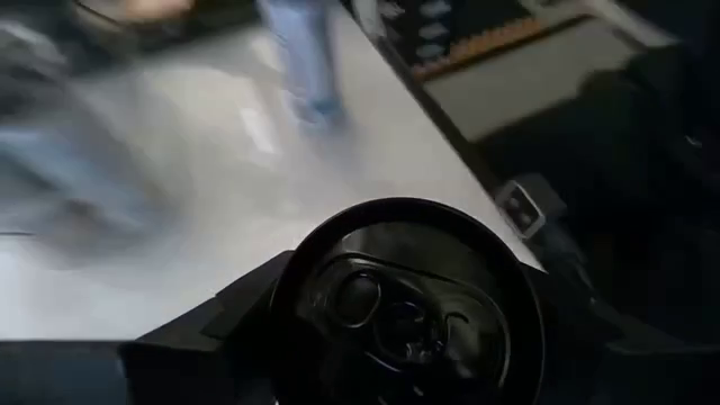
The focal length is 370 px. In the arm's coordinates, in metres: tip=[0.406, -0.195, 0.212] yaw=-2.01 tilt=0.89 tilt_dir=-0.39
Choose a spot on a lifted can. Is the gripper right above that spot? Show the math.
Lifted can: at (407, 303)
Where the gripper would land: (396, 269)
Gap right in the image ≈ 0.001 m
Gap up in the image ≈ -0.017 m
Image right, in the arm's axes = (cos(yaw), sin(yaw)) = (cos(-2.01), sin(-2.01)) = (-0.425, -0.905)
Image up, in the arm's axes = (-sin(yaw), cos(yaw)) = (0.905, -0.425)
Move = gap right × image right + gap up × image up = 0.001 × (-0.425, -0.905) + (-0.017) × (0.905, -0.425) = (-0.016, 0.006) m
New position = tip + move = (0.406, -0.195) + (-0.016, 0.006) = (0.390, -0.189) m
Length of the move = √((-0.016)² + 0.006²) = 0.017 m
Lined up (within 0.02 m)? 0.017 < 0.02, so yes
